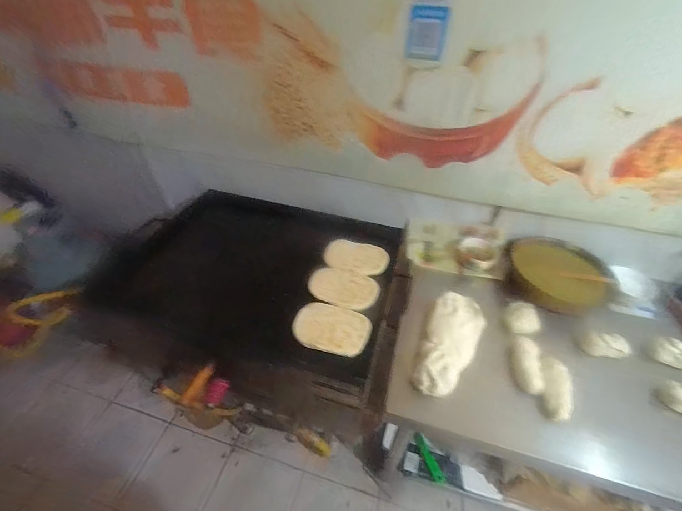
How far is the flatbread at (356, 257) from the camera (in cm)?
82.7
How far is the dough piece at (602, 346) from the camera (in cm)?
73.0
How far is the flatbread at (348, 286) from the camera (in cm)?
74.7
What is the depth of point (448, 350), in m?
0.690
